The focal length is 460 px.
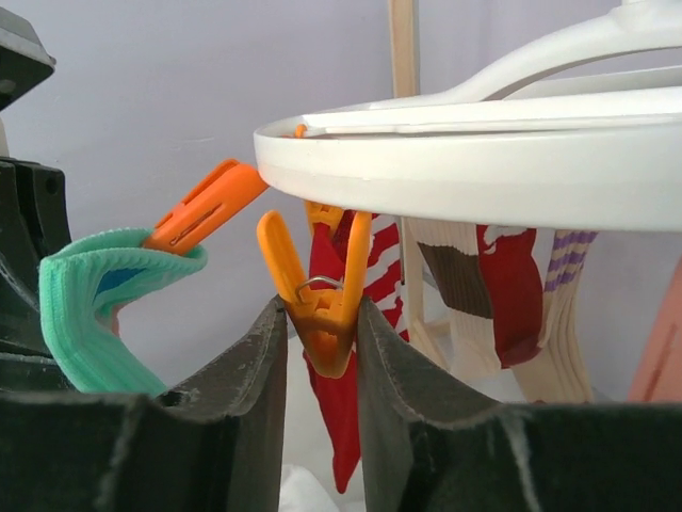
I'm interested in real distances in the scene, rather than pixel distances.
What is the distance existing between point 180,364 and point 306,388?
222 millimetres

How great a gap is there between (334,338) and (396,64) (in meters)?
0.43

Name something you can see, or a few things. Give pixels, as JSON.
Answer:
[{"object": "ring", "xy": [513, 172]}, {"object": "sock", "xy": [86, 309]}]

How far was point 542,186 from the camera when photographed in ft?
0.28

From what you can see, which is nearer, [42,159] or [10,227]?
[10,227]

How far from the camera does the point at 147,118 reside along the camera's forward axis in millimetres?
565

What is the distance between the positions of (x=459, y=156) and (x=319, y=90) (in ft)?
2.01

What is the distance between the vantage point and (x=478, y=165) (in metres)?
0.09

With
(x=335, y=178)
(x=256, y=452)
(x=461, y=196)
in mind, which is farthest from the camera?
(x=335, y=178)

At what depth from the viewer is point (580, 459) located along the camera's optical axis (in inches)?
1.26

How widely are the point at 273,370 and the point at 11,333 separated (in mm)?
151

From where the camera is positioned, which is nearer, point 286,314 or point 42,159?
point 286,314

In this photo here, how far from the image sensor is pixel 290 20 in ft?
1.97

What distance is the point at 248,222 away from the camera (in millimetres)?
691

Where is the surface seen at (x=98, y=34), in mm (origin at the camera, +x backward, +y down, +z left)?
(-503, -248, 272)

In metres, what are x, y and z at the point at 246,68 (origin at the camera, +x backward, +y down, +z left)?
(-0.599, -0.246, 0.124)

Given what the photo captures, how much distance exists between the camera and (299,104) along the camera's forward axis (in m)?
0.66

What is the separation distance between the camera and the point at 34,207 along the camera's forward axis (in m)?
0.19
